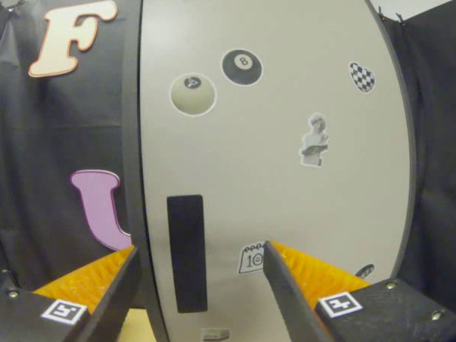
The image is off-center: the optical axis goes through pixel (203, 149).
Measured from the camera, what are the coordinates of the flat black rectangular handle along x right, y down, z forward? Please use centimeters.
(-1.4, 10.5, 20.0)
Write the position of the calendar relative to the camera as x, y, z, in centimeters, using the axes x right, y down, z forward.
(4.5, 11.7, 20.9)
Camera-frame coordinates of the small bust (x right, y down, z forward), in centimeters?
(11.0, -1.0, 22.6)
